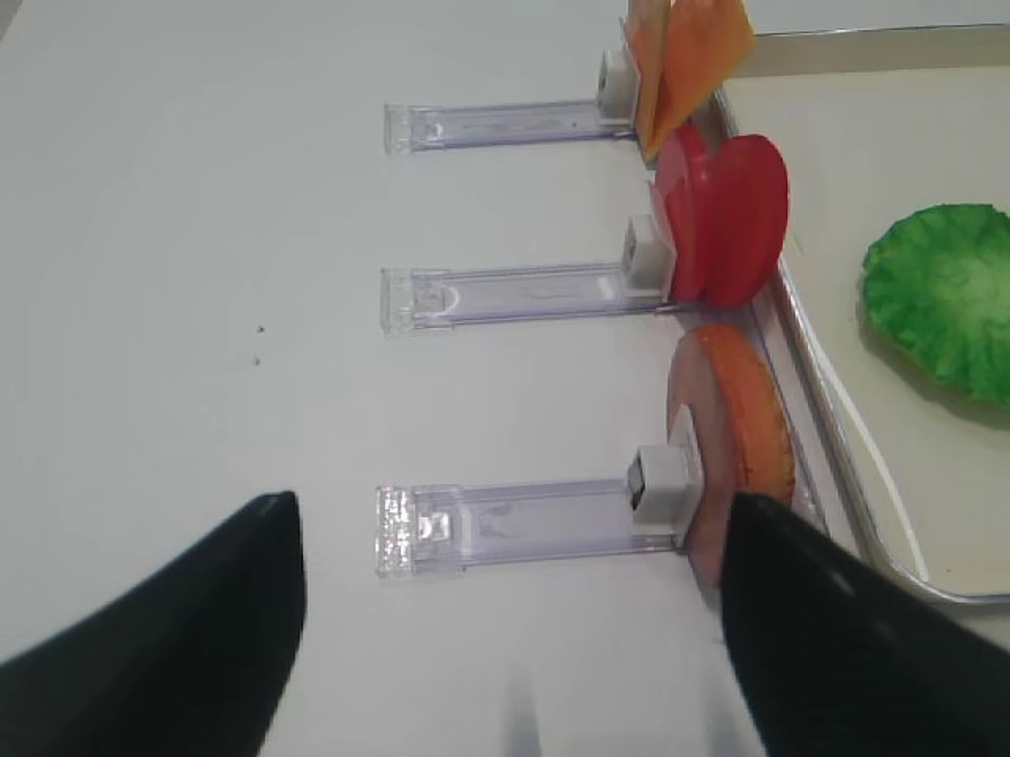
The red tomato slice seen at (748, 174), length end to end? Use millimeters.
Roughly 76 mm.

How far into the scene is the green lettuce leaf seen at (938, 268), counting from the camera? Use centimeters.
Roughly 38.6 cm.

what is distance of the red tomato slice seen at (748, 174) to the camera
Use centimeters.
Roughly 35.0 cm.

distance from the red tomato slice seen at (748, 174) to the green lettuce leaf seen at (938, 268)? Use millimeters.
Roughly 117 mm.

